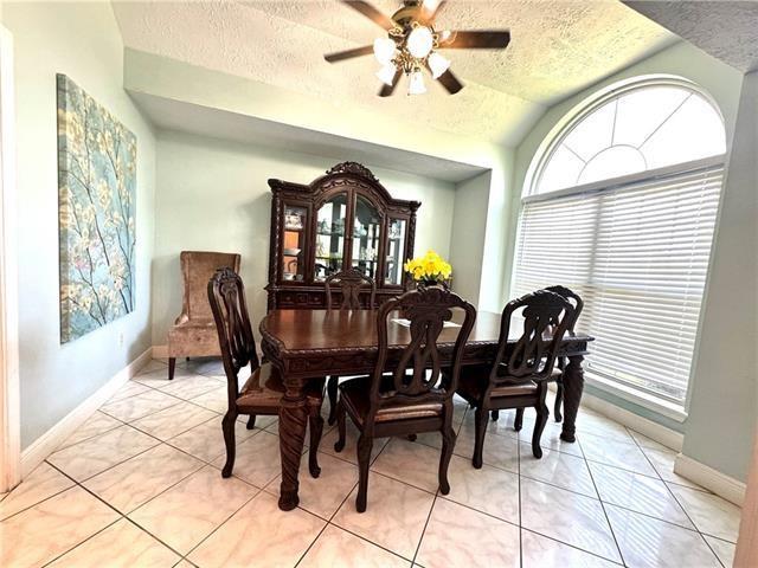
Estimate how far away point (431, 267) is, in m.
2.018
